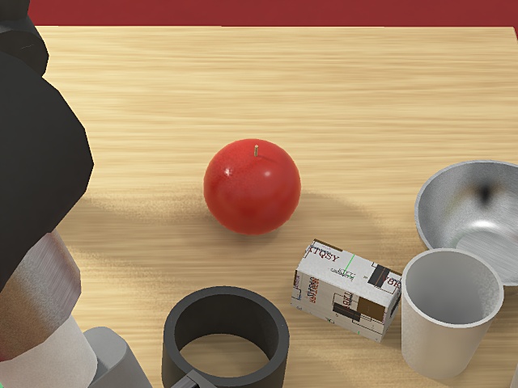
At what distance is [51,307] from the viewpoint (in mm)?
684

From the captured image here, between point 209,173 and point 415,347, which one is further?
point 209,173

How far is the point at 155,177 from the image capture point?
4.235ft

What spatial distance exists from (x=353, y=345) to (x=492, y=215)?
0.180 m

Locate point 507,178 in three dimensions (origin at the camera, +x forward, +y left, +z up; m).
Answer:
(1.272, -0.204, 0.013)

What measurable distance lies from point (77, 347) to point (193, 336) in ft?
1.501

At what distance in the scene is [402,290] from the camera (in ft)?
3.698

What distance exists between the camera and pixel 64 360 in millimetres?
713

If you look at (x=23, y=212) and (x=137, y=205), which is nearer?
(x=23, y=212)

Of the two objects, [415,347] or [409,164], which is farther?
[409,164]

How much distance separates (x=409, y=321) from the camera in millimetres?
1135

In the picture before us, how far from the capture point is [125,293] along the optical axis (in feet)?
3.953

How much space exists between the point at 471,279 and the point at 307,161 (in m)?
0.213

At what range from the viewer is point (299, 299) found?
47.18 inches

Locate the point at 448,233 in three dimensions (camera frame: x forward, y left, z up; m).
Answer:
(1.266, -0.155, -0.032)

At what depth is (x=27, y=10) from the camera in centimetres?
110.8

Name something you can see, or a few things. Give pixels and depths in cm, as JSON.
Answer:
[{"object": "cup", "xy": [447, 300], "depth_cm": 118.7}]

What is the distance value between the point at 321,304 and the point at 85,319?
181 mm
